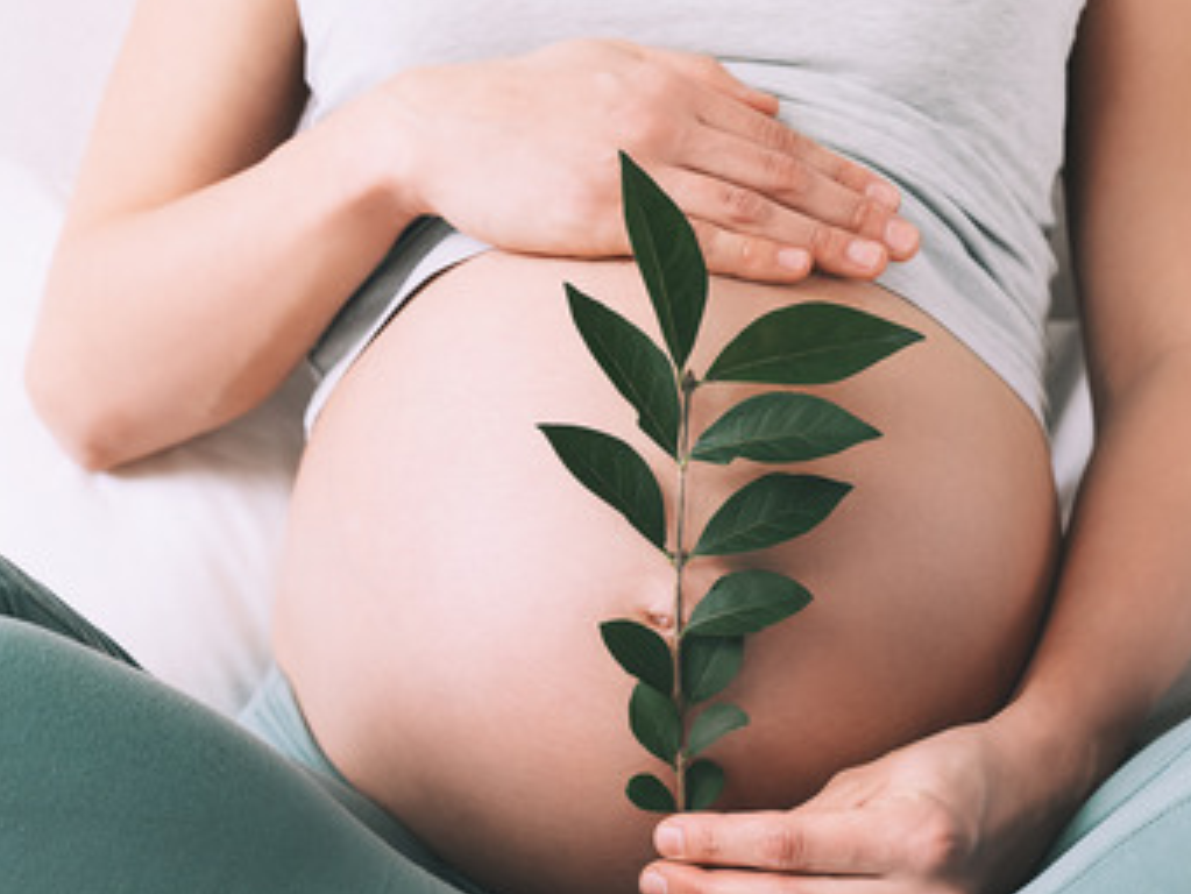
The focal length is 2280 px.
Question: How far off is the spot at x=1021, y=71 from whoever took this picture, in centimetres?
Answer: 109.0 centimetres

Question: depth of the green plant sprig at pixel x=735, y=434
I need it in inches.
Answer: 32.4 inches

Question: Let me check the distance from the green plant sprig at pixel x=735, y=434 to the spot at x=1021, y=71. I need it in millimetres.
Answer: 349 millimetres

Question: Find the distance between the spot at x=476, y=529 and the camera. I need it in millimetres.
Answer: 897 millimetres

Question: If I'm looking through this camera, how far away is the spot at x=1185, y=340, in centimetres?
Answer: 109.2 centimetres

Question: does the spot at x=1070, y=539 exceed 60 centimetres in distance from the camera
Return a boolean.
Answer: True

